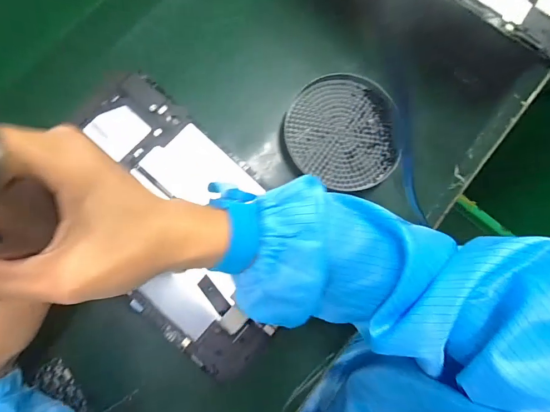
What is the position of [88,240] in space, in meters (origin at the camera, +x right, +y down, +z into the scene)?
(-0.078, 0.015, 0.145)

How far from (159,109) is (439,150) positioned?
27.2cm

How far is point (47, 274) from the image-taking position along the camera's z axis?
0.137 meters

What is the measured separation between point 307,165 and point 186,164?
113 mm

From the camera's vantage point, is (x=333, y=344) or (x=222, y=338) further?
(x=333, y=344)

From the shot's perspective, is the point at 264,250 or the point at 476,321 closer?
the point at 264,250

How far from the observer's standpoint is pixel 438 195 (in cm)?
35.8

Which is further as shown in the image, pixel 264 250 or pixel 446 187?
pixel 446 187

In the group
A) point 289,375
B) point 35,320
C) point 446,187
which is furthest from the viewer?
point 446,187

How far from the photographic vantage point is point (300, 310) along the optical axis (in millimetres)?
231

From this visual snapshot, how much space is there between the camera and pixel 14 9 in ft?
1.099

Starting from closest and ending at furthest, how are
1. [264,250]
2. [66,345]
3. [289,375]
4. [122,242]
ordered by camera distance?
[122,242], [264,250], [66,345], [289,375]

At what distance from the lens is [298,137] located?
13.44 inches

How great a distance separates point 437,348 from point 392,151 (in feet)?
0.601

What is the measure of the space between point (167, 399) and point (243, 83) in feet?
0.963

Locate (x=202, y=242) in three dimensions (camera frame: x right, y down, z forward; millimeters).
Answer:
(-39, 19, 187)

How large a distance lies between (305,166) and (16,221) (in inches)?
9.45

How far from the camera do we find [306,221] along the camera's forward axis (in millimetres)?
211

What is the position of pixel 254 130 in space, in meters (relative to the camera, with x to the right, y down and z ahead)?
(-0.019, -0.072, 0.339)

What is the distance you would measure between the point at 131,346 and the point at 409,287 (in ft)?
0.755

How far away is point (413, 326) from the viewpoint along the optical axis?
0.247m

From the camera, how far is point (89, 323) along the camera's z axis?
0.968ft

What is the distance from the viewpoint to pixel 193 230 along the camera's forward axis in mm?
184
